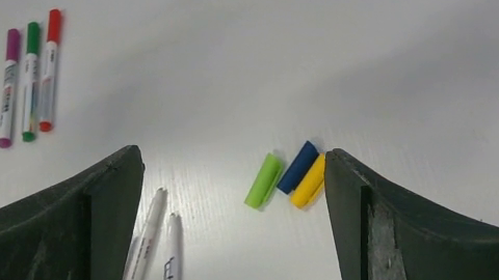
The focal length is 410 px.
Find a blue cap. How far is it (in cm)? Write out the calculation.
Position in the image: (307, 157)
Edge pixels: (283, 191), (314, 146)
Size in pixels = sqrt((314 - 283)**2 + (191 - 146)**2) = 55 px
Actual size ~ 3.9 cm
Depth = focal length * actual size / size in pixels = 410 * 3.9 / 55 = 29.1 cm
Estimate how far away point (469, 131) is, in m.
0.278
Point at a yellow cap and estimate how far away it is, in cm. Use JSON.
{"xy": [307, 191], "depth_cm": 29.0}
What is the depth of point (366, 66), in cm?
31.9
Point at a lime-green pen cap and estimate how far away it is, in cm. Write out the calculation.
Position in the image: (267, 177)
Edge pixels: (253, 206), (277, 157)
Size in pixels = sqrt((277 - 253)**2 + (206 - 157)**2) = 55 px
Actual size ~ 4.0 cm
Depth = focal length * actual size / size in pixels = 410 * 4.0 / 55 = 29.8 cm
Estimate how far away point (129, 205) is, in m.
0.139
